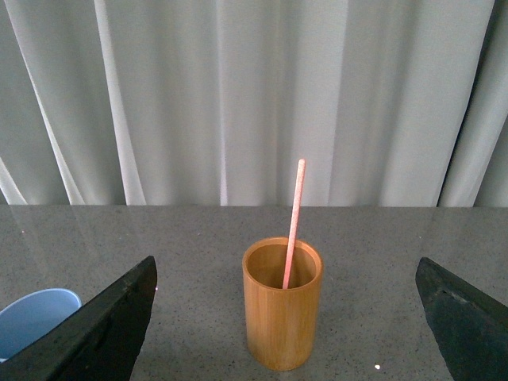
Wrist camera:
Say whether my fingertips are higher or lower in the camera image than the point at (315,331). higher
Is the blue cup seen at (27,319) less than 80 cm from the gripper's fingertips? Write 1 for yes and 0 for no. 1
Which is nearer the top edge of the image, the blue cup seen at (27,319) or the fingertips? the fingertips
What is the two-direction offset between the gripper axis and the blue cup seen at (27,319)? left by 23.3 cm; down by 19.2 cm
